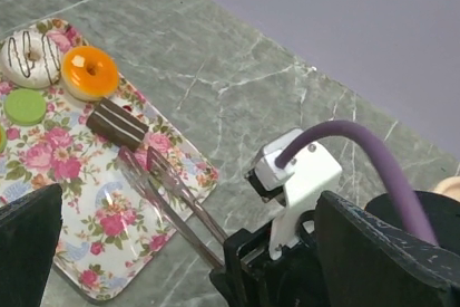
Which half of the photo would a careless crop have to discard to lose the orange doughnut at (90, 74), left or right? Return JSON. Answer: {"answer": "left"}
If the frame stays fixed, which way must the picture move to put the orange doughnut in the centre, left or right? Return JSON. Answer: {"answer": "right"}
